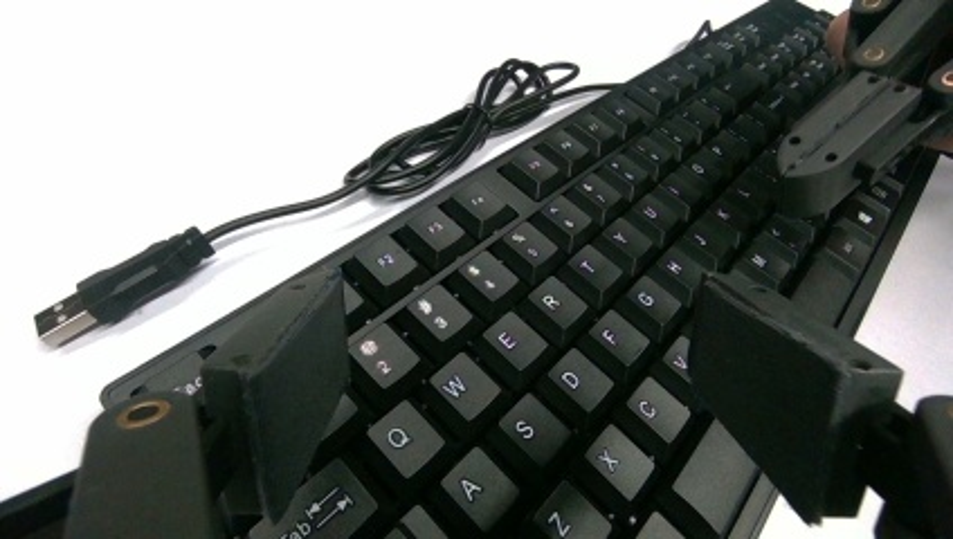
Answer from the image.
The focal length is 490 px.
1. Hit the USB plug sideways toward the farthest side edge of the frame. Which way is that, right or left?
right
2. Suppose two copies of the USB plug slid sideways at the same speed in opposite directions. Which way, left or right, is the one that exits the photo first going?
left
